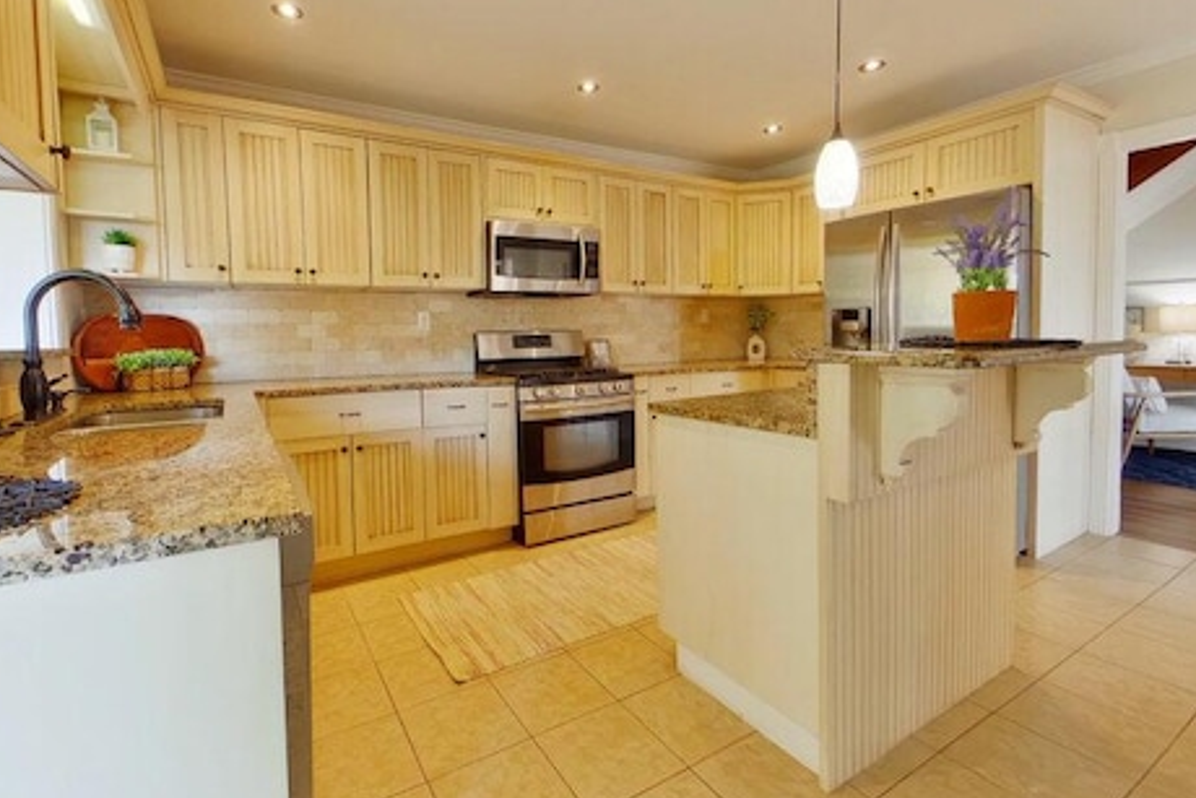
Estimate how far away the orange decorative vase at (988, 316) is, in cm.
148.1
